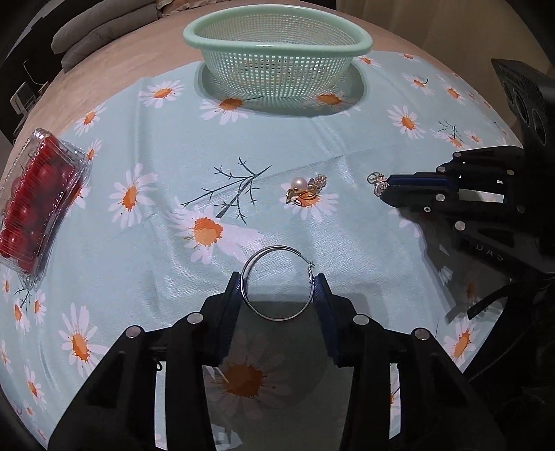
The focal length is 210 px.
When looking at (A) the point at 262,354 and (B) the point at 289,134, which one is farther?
(B) the point at 289,134

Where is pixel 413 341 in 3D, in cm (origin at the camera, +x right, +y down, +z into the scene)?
(5.2, 4.4, 6.0)

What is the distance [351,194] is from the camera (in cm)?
15.3

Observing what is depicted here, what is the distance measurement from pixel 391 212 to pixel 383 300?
0.218ft

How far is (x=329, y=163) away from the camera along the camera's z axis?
0.540 feet

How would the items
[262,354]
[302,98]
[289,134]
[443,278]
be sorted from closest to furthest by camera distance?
[262,354] < [443,278] < [289,134] < [302,98]

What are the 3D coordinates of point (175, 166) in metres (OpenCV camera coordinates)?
(-0.082, -0.048, 0.155)

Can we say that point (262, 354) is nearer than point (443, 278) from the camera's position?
Yes

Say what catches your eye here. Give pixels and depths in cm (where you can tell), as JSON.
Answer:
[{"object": "daisy-print cloth", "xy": [312, 139], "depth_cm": 17.3}, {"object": "thin silver hoop earring", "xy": [278, 283]}]

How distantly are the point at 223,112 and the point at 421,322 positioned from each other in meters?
0.245

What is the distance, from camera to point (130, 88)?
19.5 cm

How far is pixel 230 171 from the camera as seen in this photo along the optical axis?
15.6 centimetres

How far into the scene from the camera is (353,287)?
4.91 inches

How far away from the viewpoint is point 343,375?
0.340 feet

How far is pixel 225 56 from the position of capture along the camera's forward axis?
13.3cm

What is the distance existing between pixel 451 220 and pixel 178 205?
0.185m

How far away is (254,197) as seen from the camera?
149mm
